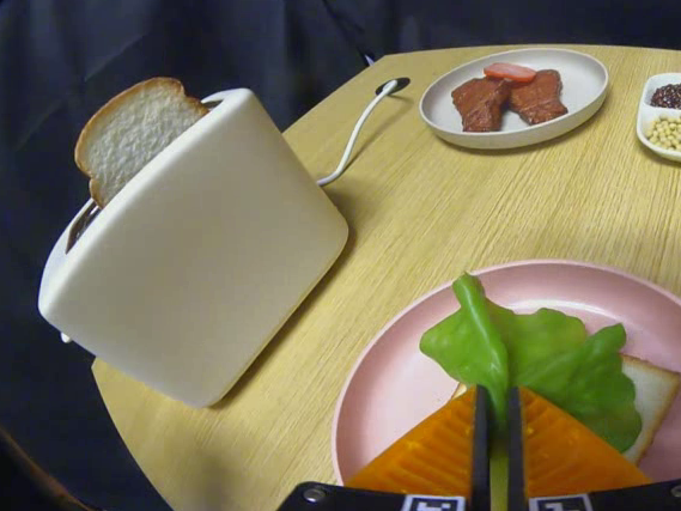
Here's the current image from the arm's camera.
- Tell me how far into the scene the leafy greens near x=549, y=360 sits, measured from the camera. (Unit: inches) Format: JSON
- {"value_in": 5.2}
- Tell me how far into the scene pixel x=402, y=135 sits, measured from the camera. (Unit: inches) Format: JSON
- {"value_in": 16.8}
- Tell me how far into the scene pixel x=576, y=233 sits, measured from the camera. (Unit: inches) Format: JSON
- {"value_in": 9.0}
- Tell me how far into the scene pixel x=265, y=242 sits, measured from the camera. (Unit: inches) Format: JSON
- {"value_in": 10.5}
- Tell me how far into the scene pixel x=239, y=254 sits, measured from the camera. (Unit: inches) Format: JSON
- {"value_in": 10.1}
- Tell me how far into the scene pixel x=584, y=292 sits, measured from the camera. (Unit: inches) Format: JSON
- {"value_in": 6.9}
